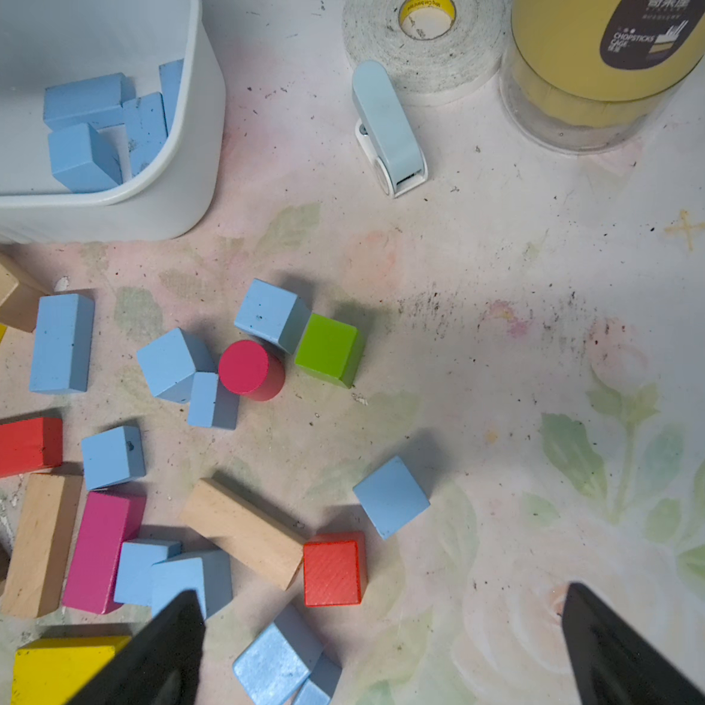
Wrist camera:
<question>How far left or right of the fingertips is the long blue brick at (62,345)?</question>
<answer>20.6 centimeters to the left</answer>
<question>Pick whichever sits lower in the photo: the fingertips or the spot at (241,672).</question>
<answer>the spot at (241,672)</answer>
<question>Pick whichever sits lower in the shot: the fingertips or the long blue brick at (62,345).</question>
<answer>the fingertips</answer>
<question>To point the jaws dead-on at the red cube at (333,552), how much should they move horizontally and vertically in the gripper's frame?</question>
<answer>2.2 centimeters to the left, then 8.4 centimeters down</answer>
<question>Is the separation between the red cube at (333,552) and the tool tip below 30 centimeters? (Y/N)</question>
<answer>Y</answer>
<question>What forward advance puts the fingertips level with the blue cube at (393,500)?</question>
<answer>9.9 centimeters</answer>
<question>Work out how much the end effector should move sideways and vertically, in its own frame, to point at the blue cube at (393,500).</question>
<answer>0.9 centimeters to the right, then 6.3 centimeters down</answer>
